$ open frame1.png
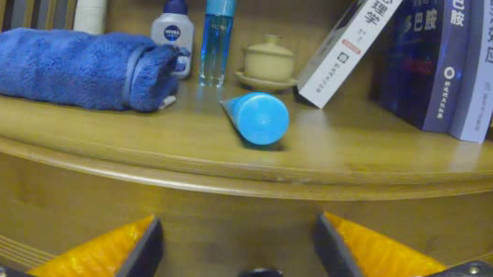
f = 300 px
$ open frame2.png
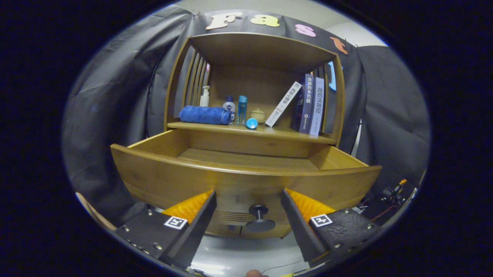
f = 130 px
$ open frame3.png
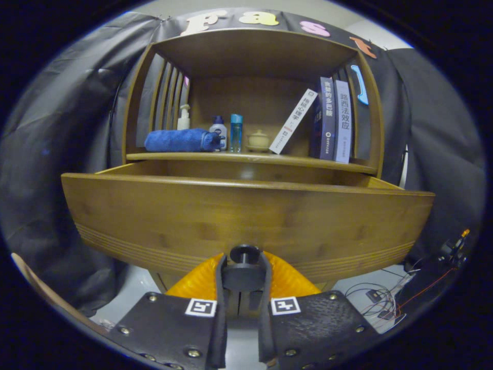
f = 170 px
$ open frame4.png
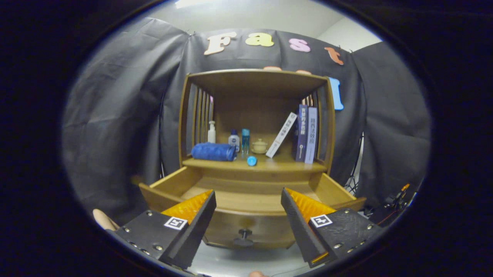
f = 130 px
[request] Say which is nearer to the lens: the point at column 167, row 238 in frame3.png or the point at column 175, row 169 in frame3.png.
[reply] the point at column 167, row 238 in frame3.png
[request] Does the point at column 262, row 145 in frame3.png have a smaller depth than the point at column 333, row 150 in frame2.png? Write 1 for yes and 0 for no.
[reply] 0
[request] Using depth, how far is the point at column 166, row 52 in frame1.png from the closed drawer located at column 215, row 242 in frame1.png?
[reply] 18.2 cm
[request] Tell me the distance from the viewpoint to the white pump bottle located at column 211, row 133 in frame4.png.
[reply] 63.6 cm
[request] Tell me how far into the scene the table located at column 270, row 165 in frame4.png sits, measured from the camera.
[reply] 43.4 cm
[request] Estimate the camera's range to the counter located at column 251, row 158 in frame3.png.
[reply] 28.0 cm
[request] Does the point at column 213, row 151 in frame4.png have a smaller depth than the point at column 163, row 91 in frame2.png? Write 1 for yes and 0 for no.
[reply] 1
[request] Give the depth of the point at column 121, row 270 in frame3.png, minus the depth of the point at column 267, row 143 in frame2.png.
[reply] 11.6 cm
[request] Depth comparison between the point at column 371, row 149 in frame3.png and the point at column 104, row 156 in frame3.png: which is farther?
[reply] the point at column 104, row 156 in frame3.png
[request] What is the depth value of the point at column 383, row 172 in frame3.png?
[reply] 66.2 cm
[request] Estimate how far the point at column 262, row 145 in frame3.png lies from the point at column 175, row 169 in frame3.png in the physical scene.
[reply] 26.9 cm
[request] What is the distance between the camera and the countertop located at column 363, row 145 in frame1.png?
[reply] 20.9 cm
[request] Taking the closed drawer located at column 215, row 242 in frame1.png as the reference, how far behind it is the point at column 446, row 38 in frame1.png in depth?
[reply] 9.0 cm
